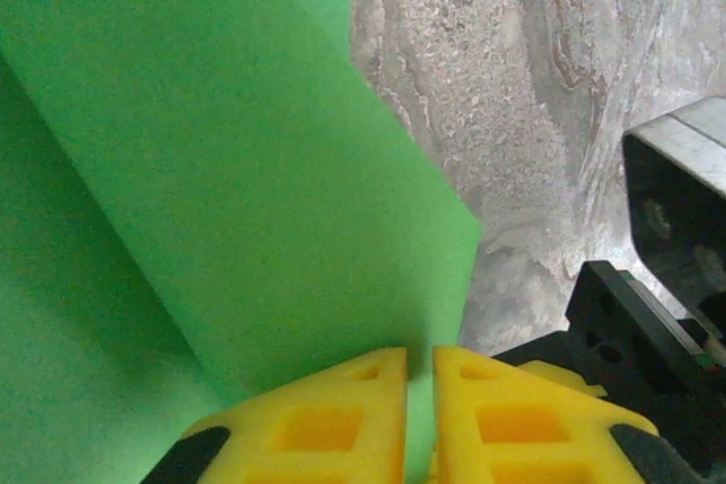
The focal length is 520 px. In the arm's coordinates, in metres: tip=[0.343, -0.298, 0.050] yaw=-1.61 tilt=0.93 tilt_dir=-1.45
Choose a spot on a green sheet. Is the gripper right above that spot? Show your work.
Green sheet: at (293, 232)
Where the gripper would land: (293, 311)
Offset right in the picture ≈ -0.018 m
Offset up in the picture ≈ 0.032 m
Picture right, in the arm's axes = (cos(yaw), sin(yaw)) = (cos(-1.61), sin(-1.61)) = (-0.039, -0.999)
Picture up, in the arm's axes = (-sin(yaw), cos(yaw)) = (0.999, -0.039)
Move = offset right * picture right + offset up * picture up = -0.018 * (-0.039, -0.999) + 0.032 * (0.999, -0.039) = (0.033, 0.017) m
Target = tip + move = (0.343, -0.298) + (0.033, 0.017) = (0.376, -0.281) m
Distance to move = sqrt(0.033^2 + 0.017^2) = 0.037 m
Lined up (within 0.02 m)? 0.037 >= 0.02, so no
